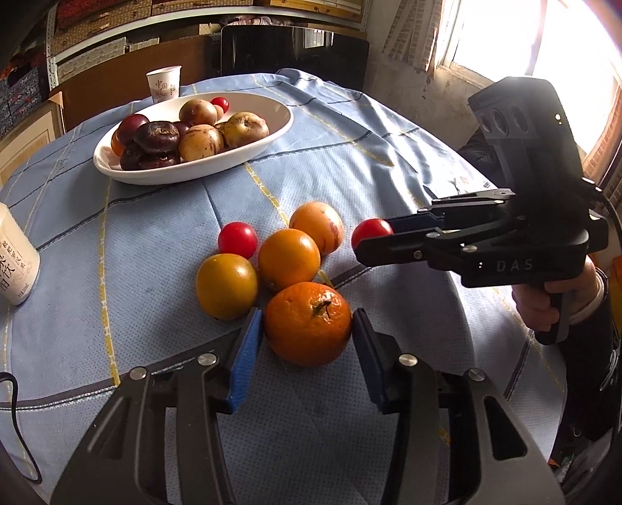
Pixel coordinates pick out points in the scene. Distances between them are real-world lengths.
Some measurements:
point-to-point distance the spot at pixel [491, 308]–the spot at pixel [369, 325]: 15.3 cm.
depth at the spot at pixel [369, 325]: 10.1 cm.
depth order the spot at pixel [491, 308] vs the spot at pixel [273, 112] - farther: The spot at pixel [273, 112].
line length the spot at pixel [194, 355] to the spot at pixel [359, 79]: 173.3 cm.
